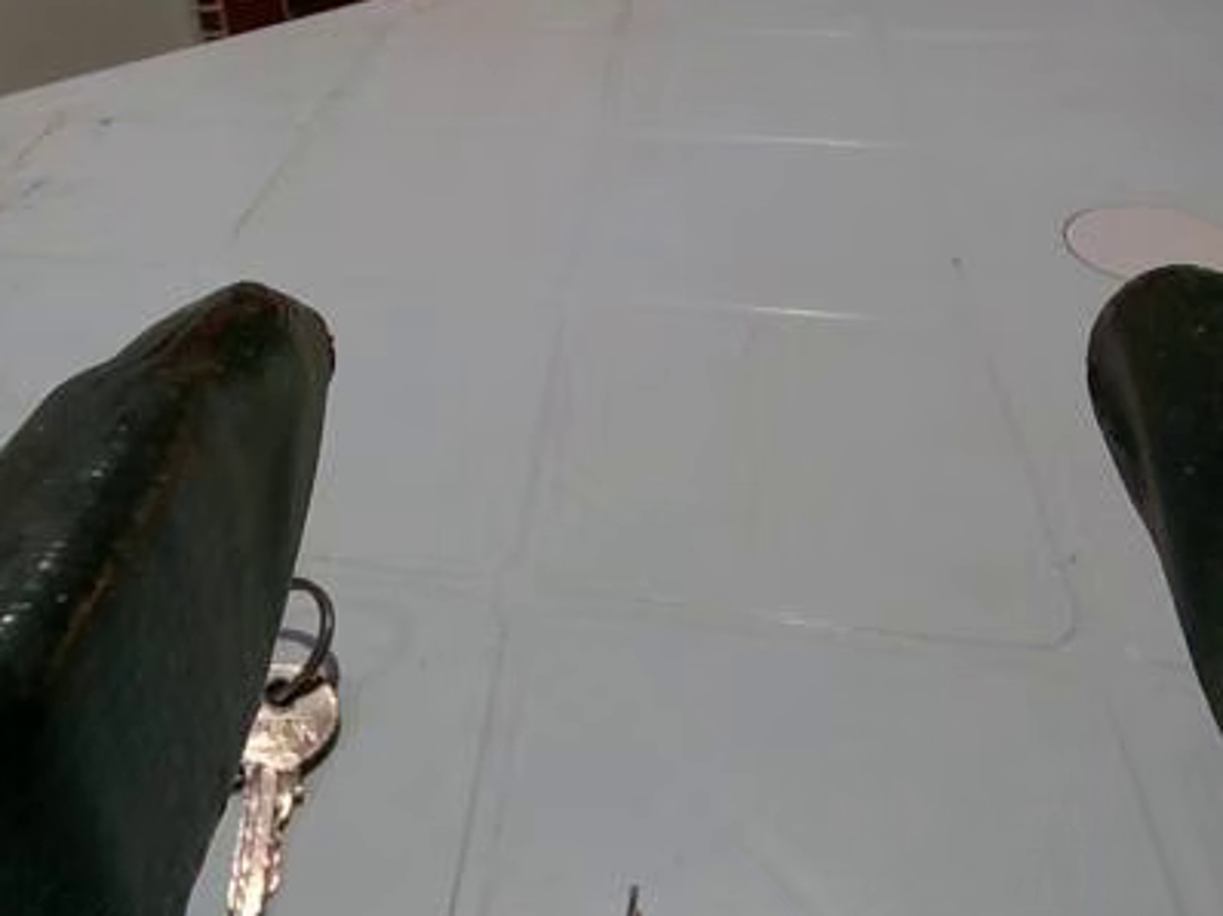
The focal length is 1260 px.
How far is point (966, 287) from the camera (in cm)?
35.7
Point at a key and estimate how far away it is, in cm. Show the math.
Location: (287, 739)
Edges: (227, 908), (308, 689)
Apparent size = sqrt((308 - 227)^2 + (908 - 689)^2) = 233 px
Actual size ≈ 4.0 cm
Depth = focal length * actual size / apparent size = 1260 * 4.0 / 233 = 21.6 cm
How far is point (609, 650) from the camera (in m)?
0.243
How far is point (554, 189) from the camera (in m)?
0.425
